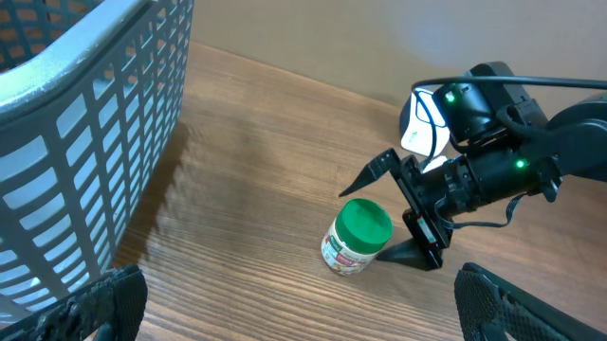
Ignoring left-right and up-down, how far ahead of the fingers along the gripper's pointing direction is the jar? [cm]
21.0 centimetres
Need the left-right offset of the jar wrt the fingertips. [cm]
6.1 centimetres to the right
